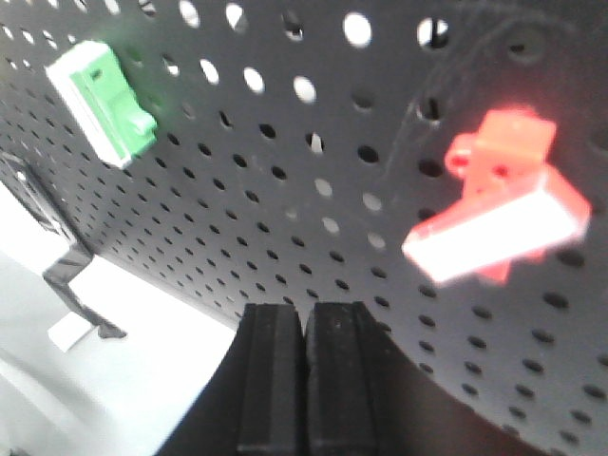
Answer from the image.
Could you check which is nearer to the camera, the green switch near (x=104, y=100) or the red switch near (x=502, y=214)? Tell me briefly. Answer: Going with the red switch.
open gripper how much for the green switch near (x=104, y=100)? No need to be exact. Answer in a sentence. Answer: It measures about 0.02 m.
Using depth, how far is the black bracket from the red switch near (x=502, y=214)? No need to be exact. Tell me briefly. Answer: About 0.36 m.
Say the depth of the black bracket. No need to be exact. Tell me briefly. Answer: Roughly 0.38 m from the viewpoint.
